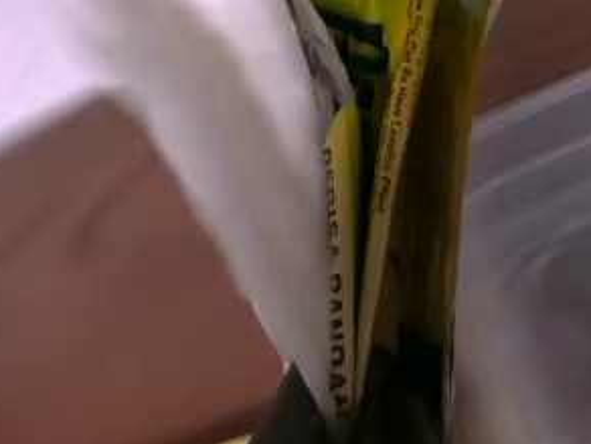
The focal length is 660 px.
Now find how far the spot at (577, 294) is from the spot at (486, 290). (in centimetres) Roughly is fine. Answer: 4 cm
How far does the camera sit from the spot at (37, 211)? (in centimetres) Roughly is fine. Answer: 41 cm
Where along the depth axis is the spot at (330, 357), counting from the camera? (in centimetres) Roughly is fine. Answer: 8 cm
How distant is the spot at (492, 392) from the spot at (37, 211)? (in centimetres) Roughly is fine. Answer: 29 cm
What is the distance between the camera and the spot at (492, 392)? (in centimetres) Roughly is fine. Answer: 27 cm
